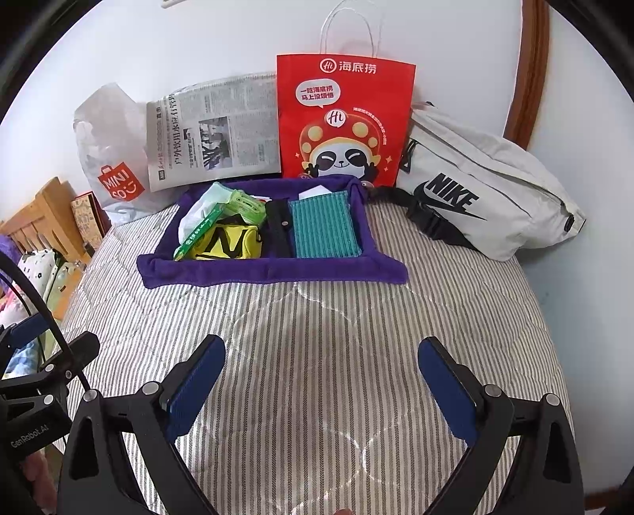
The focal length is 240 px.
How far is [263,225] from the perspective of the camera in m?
0.393

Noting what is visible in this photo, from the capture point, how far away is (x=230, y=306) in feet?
1.011

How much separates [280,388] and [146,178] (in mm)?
452

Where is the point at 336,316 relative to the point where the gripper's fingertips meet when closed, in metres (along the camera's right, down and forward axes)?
(0.017, 0.023, 0.174)

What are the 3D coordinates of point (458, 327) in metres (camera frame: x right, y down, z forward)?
(0.187, 0.079, 0.290)

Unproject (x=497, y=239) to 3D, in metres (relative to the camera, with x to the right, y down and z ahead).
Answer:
(0.300, -0.051, 0.337)

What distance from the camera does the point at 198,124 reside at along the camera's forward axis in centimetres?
35.8

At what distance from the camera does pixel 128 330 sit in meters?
0.272

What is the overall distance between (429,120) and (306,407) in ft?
1.541

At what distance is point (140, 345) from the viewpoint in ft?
0.854

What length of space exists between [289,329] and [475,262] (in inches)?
12.97

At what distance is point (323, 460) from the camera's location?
191mm

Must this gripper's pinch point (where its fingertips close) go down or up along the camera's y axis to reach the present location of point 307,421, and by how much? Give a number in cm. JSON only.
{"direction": "down", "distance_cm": 12.2}

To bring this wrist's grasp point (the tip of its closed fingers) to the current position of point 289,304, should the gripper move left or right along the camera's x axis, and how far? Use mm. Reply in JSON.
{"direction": "left", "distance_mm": 43}

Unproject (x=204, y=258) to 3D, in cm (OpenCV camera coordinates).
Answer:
(-17.1, -1.5, 32.5)

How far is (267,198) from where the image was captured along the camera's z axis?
0.446 meters

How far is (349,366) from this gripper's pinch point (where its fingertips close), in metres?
0.154

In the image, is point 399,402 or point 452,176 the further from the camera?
point 452,176

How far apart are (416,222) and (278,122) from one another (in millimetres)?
310

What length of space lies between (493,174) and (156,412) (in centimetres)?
47.0

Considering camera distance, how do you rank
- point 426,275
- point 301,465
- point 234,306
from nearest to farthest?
point 301,465, point 234,306, point 426,275

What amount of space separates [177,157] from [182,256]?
225mm

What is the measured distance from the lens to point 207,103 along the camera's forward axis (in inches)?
13.08

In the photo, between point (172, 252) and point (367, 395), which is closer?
point (367, 395)

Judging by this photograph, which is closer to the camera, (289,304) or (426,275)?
(289,304)

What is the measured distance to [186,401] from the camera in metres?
0.065

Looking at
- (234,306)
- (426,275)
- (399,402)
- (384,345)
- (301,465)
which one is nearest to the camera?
(301,465)
